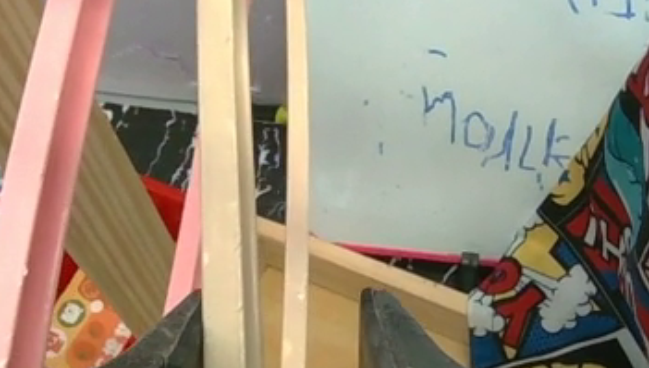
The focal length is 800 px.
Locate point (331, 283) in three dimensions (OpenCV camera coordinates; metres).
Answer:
(0.006, 0.076, 0.608)

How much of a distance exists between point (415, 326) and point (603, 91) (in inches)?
18.47

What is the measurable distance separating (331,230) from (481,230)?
0.381 feet

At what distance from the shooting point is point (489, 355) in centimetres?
55.0

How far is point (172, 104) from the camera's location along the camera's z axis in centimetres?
75.1

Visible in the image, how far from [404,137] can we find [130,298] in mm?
251

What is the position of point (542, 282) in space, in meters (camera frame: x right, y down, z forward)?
(0.154, 0.069, 0.562)

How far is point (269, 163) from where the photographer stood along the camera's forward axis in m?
0.700

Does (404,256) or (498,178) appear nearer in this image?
(498,178)

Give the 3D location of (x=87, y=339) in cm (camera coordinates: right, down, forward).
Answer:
(-17.3, 11.4, 58.5)

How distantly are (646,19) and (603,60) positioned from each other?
0.119ft

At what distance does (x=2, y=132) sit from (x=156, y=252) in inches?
5.77

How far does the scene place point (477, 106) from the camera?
0.568 metres

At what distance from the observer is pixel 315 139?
23.91 inches

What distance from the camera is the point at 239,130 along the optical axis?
0.146 m

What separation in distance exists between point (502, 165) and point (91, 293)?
1.048 ft

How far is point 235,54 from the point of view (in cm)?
15.1

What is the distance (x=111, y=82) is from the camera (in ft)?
2.507

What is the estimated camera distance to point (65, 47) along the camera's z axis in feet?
0.517
